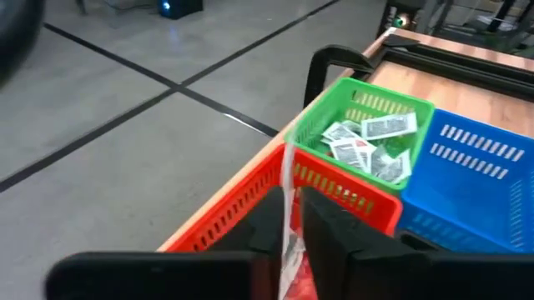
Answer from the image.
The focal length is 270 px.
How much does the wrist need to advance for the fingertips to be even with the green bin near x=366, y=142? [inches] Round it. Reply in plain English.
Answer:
The remaining forward travel before the fingers are even with the green bin near x=366, y=142 is 8 inches.
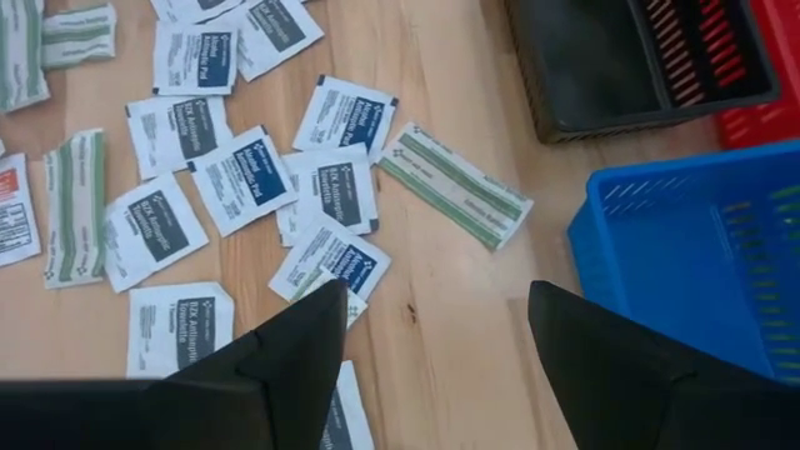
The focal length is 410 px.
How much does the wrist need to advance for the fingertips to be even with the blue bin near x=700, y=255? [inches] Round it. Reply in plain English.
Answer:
The remaining forward travel before the fingers are even with the blue bin near x=700, y=255 is 4 inches.
